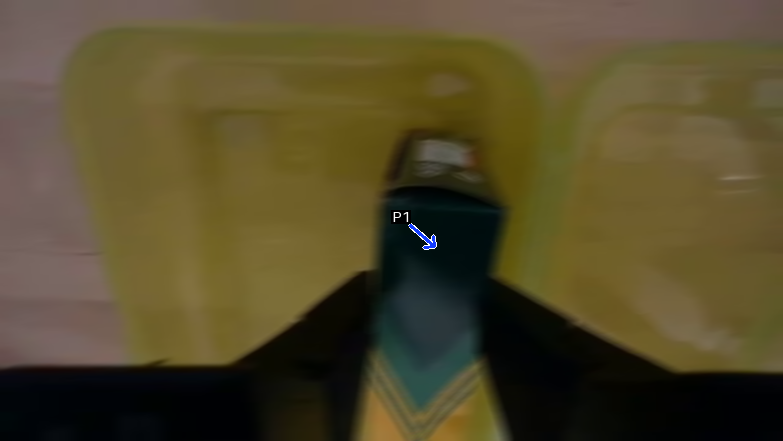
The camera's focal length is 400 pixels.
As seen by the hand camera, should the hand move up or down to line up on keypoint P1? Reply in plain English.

Should be up.

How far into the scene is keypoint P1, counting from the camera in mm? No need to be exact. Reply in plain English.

83 mm, roughly.

